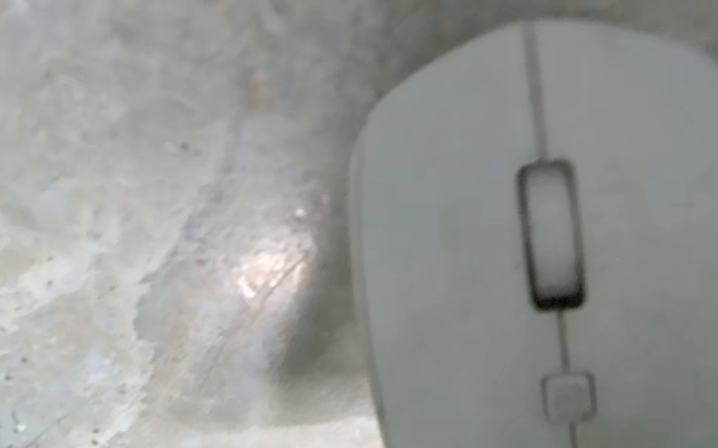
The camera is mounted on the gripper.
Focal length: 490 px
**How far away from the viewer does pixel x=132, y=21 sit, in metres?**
Roughly 0.09 metres from the viewpoint.

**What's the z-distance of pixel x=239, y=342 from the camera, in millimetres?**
I'd estimate 110 millimetres.

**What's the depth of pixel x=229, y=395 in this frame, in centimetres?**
Looks like 12 centimetres.

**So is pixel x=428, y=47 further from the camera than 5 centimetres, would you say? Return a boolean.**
true

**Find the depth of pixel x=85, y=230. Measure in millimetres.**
108 millimetres, roughly.

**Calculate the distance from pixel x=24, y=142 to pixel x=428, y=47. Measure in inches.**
I'd say 3 inches.

